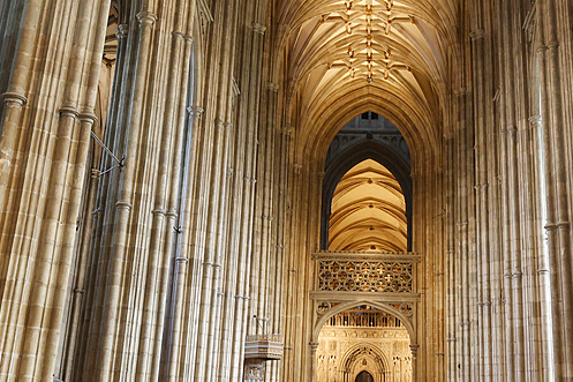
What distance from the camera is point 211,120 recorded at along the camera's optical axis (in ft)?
69.9

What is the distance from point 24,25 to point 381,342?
4151 centimetres

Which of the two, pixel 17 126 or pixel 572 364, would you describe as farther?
pixel 572 364

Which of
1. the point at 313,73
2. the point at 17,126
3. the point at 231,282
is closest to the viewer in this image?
the point at 17,126

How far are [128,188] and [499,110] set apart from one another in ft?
42.0

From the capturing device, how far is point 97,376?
13.8 m

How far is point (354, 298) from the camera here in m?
39.1

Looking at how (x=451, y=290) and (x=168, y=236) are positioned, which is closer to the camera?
(x=168, y=236)

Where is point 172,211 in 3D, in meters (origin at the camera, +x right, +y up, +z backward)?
(-2.37, -0.41, -16.51)

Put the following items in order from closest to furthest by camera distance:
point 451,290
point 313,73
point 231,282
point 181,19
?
point 181,19 < point 231,282 < point 451,290 < point 313,73

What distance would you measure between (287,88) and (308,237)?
7978mm

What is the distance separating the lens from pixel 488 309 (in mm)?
24389

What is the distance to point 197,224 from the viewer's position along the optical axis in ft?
65.6

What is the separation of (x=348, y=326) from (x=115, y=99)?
119ft

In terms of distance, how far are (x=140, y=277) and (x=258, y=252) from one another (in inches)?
633

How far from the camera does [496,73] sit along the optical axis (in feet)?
78.9

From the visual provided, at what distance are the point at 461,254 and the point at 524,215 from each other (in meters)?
12.5

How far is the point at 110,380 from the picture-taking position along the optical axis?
45.9ft

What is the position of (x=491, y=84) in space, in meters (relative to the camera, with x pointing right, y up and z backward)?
(6.97, 3.59, -25.25)

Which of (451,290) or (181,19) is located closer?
(181,19)

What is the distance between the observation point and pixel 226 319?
24.2 metres

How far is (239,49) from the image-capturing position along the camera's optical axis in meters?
25.6

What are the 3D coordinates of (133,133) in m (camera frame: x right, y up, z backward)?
(-2.89, 1.11, -14.83)
